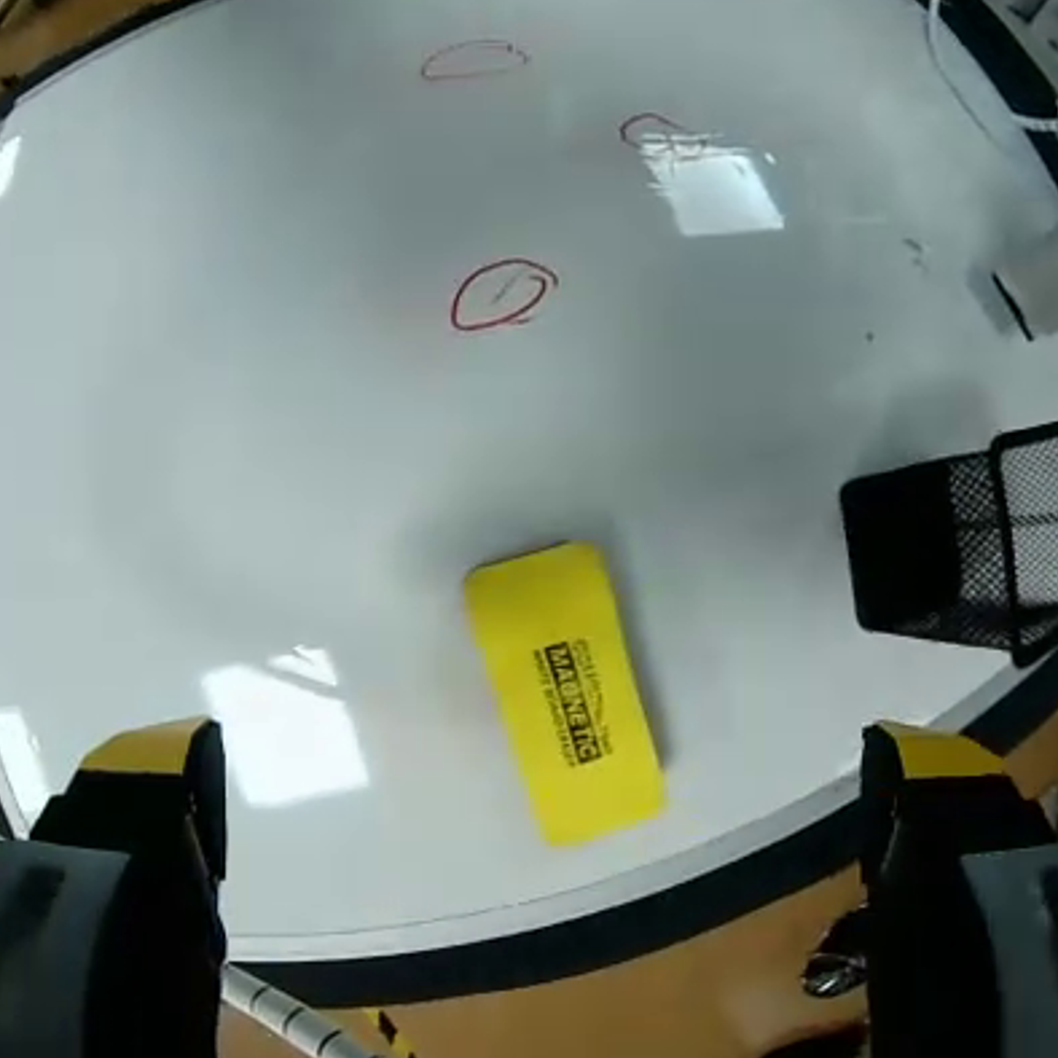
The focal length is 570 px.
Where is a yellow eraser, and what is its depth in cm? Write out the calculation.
Pixel: (543, 610)
Endpoints: (502, 712), (631, 675)
Size in pixels = sqrt((631 - 502)^2 + (712 - 675)^2) = 134 px
Real size: about 4.7 cm
Depth = focal length * real size / size in pixels = 570 * 4.7 / 134 = 20.0 cm
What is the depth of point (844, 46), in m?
0.283
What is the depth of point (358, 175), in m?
0.228
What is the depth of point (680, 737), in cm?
21.4
